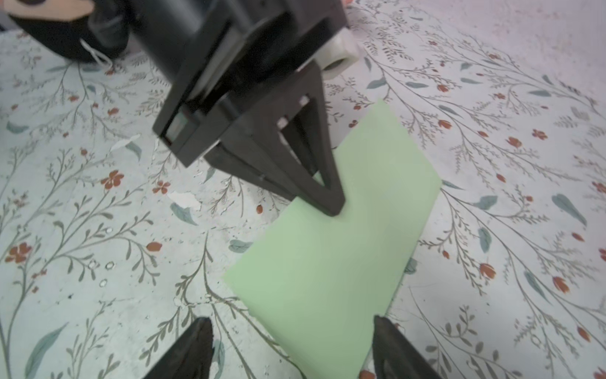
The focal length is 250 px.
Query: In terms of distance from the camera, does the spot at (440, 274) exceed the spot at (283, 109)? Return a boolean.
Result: True
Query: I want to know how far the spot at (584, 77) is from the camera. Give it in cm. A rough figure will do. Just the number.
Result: 38
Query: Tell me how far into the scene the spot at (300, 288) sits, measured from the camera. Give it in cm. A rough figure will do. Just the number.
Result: 13
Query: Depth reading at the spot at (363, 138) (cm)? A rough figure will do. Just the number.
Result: 19
